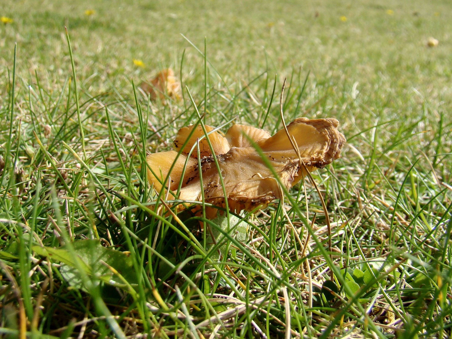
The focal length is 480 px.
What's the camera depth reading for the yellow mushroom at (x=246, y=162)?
17 centimeters
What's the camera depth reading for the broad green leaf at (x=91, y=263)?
15 centimeters
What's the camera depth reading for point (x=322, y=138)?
17 centimeters
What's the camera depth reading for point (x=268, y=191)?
16 centimeters
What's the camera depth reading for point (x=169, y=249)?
18 centimeters
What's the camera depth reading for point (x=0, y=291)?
14 centimeters
